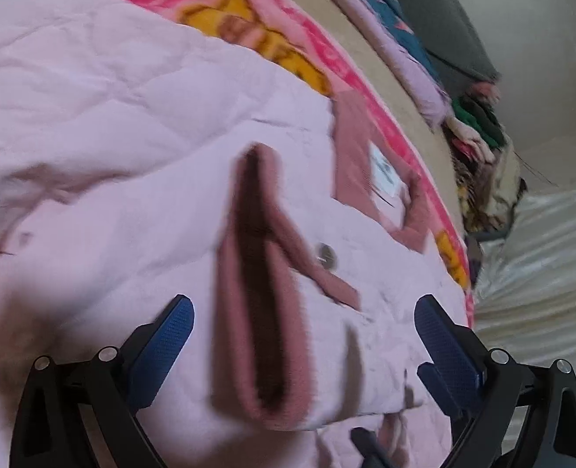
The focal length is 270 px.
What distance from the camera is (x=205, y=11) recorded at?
0.203 metres

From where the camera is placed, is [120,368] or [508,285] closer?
[120,368]

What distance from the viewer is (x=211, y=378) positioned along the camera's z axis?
0.369 ft

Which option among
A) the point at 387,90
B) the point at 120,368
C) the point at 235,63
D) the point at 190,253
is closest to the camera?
the point at 120,368

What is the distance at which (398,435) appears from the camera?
0.633 ft

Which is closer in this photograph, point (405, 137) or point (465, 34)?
point (405, 137)

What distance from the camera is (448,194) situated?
0.869m

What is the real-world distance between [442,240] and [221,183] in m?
0.538

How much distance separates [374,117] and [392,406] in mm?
455

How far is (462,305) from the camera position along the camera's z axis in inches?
15.32

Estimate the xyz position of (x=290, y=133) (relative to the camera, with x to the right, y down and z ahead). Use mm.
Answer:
(1, -81, 207)

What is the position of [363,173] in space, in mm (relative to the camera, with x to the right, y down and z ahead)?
(77, -62, 265)

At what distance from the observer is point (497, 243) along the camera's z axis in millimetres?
1570

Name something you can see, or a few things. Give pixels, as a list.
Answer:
- cuff [259,288]

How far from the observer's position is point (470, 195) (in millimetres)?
1498

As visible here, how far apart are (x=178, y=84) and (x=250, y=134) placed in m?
0.061

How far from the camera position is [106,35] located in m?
0.098

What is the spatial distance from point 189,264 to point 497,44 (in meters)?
2.357
